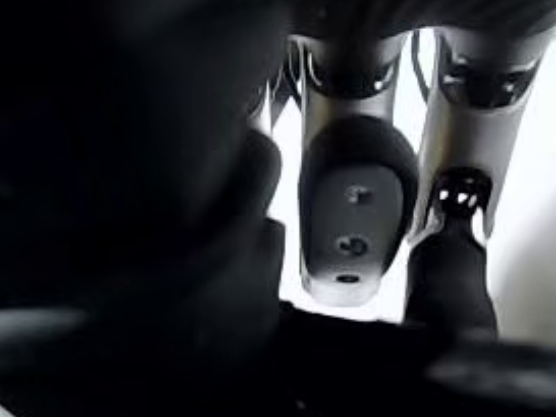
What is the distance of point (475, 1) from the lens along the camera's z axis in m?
0.084

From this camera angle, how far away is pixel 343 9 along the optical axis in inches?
3.30

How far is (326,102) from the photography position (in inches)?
4.17

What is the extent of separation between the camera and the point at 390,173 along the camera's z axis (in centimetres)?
10.8

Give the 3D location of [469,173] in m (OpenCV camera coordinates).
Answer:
(0.036, -0.006, 0.119)

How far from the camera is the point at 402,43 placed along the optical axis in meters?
0.103

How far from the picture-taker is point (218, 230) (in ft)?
0.219

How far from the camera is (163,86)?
5.6 centimetres

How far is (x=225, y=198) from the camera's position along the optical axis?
0.067 meters

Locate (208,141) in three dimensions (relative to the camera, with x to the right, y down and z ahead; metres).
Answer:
(-0.007, -0.006, 0.062)

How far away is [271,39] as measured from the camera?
64 mm

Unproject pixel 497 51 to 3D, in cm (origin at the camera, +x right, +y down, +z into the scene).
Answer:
(3.3, -2.3, 9.8)

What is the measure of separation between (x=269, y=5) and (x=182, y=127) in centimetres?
1.4
